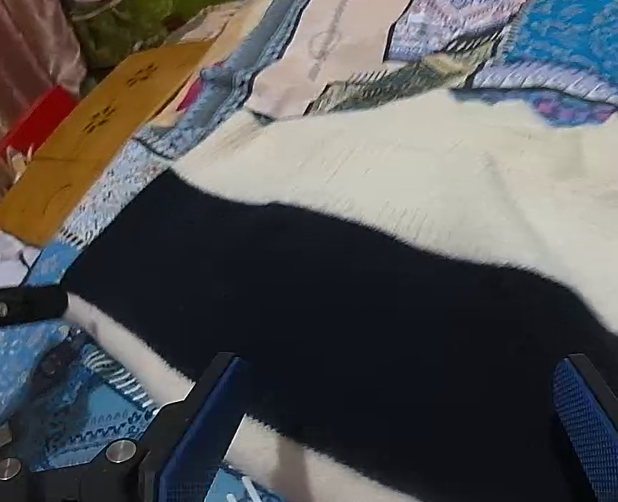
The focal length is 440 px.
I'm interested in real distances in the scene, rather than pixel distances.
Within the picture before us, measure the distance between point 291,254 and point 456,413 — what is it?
0.104 metres

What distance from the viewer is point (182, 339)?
7.34 inches

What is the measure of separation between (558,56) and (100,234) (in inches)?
15.18

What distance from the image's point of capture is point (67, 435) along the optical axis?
0.628 feet

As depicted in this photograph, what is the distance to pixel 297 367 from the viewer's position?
16.0 centimetres

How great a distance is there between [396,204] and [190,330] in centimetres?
11.0

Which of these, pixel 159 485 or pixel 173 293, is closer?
pixel 159 485

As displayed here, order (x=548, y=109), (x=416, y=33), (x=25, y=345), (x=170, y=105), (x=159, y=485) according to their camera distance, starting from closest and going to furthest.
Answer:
1. (x=159, y=485)
2. (x=548, y=109)
3. (x=25, y=345)
4. (x=416, y=33)
5. (x=170, y=105)

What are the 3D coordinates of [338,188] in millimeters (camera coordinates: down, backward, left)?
(-32, -224, -15)

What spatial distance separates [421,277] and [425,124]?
0.131 m

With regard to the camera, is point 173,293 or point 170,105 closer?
point 173,293

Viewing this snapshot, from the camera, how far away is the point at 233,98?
1.830 feet

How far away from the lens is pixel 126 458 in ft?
0.242

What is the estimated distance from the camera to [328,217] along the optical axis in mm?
213

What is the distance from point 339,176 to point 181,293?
101mm

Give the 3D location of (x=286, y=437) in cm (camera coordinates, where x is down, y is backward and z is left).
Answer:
(6.4, -14.2, 1.0)

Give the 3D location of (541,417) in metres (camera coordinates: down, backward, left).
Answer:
(0.054, -0.119, -0.072)

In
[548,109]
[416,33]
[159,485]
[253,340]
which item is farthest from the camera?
[416,33]

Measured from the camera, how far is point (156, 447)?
78 mm

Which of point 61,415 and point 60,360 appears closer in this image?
point 61,415

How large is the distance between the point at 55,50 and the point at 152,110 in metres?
1.300

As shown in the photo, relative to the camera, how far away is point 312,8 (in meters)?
0.607

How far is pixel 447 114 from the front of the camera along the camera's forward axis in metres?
0.262
